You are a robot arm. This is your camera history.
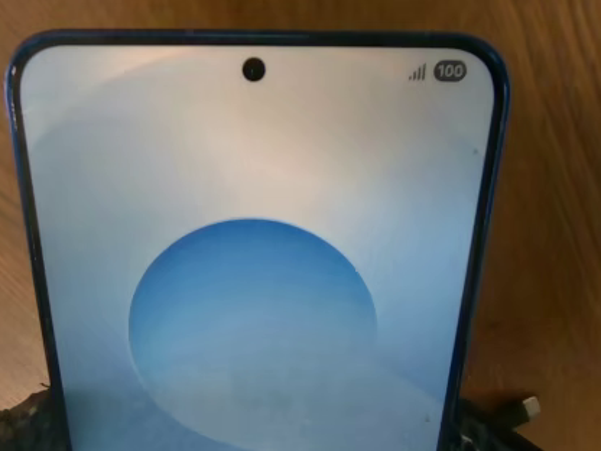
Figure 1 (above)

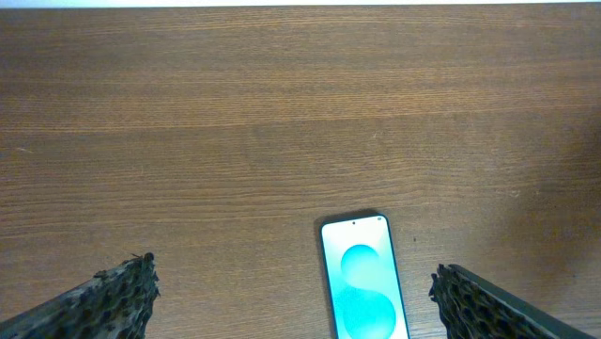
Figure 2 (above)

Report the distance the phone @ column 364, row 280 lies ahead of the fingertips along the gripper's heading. 6.5 inches.
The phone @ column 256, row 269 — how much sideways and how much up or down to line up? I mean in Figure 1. 0.0 inches left; 1.4 inches up.
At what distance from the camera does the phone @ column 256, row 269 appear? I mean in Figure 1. 3.0 inches.
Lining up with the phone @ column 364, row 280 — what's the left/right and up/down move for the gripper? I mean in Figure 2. 2.7 inches right; 6.8 inches down.
